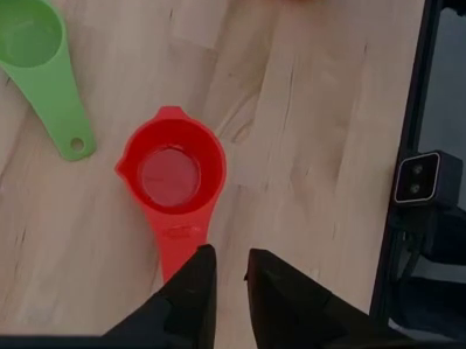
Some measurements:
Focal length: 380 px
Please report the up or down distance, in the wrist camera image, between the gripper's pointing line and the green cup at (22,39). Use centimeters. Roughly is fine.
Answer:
Up 8 centimeters
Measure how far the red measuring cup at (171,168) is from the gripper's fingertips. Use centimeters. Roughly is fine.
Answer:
Approx. 22 centimeters
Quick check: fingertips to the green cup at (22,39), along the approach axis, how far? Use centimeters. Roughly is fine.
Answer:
Approx. 23 centimeters
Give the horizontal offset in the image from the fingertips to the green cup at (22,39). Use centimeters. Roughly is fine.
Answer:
Left 16 centimeters
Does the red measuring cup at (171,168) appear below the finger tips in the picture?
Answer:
No
